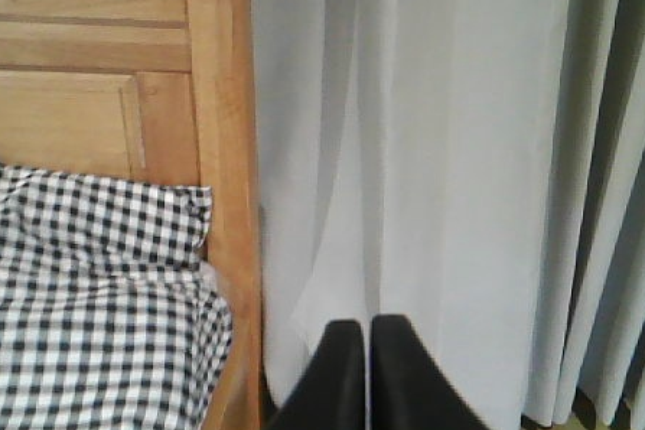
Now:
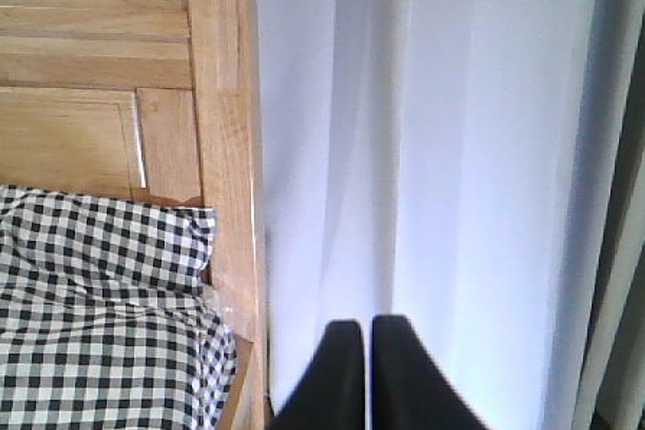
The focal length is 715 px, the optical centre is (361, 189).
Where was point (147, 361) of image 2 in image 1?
[148, 328]
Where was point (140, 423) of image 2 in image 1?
[142, 384]
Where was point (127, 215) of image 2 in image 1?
[128, 194]
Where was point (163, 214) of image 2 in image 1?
[162, 193]
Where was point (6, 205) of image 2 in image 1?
[12, 184]
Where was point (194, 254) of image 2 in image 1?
[191, 231]
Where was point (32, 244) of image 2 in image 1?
[37, 221]
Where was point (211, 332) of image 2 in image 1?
[208, 305]
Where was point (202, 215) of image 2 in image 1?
[199, 194]
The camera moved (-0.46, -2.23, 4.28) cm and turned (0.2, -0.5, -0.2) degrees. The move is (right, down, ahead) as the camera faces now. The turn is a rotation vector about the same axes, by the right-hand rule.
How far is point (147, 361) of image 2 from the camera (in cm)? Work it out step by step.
In image 1: (148, 328)
Lens distortion: small
With the camera's turn undone = (148, 328) rotated by (-0.2, 0.5, 0.2) degrees = (154, 330)
Disparity in y = 330 − 361 = -31 px
Pixels from centre = 330 − 189 = 141 px
Depth = (focal length × move down − pixels from centre × move ahead) / disparity = (715 × (-2.23) − 141 × 4.28) / (-31) = (-1594.45 − 603.48) / (-31) = -2197.93 / (-31) = 70.9 cm
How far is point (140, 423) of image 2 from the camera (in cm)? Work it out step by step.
In image 1: (142, 384)
Lens distortion: small
With the camera's turn undone = (142, 384) rotated by (-0.2, 0.5, 0.2) degrees = (148, 385)
Disparity in y = 385 − 423 = -38 px
Pixels from centre = 385 − 189 = 196 px
Depth = (focal length × move down − pixels from centre × move ahead) / disparity = (715 × (-2.23) − 196 × 4.28) / (-38) = (-1594.45 − 838.88) / (-38) = -2433.33 / (-38) = 64.0 cm
